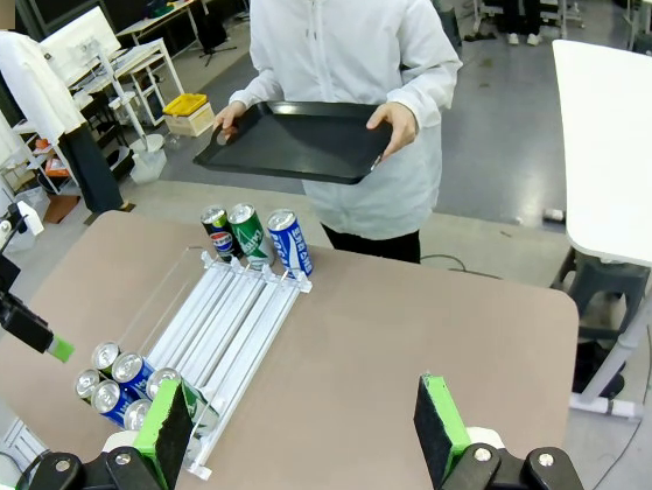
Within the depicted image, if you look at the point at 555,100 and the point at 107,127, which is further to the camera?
the point at 107,127

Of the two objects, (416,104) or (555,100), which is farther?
(555,100)

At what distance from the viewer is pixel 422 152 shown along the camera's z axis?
2.832 feet

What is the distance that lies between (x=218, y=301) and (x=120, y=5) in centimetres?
474.4

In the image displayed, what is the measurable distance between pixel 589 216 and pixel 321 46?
2.003ft

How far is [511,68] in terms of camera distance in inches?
117.79

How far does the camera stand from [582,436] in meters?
1.19

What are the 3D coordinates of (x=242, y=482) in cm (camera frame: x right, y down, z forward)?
(-11.7, 33.6, 53.0)

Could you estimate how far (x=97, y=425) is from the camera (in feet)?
2.08

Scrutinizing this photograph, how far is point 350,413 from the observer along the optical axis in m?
0.58

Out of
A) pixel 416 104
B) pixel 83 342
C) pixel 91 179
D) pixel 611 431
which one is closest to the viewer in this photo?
pixel 416 104

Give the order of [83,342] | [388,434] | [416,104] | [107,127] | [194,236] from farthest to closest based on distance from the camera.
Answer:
[107,127] → [194,236] → [83,342] → [416,104] → [388,434]

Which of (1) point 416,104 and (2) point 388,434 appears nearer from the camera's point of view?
(2) point 388,434

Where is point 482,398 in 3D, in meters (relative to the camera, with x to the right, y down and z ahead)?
(0.222, 0.215, 0.547)

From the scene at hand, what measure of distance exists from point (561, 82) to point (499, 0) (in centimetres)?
327.8

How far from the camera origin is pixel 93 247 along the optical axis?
3.281 ft

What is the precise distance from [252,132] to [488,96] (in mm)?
2391

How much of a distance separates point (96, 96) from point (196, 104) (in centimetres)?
79.8

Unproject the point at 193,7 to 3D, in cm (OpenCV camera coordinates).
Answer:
(-155.2, -282.8, 433.5)

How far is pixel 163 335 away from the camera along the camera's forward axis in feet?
2.42

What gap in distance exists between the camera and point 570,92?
1039 millimetres

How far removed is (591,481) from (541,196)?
1403mm

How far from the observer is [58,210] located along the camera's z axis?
111.28 inches
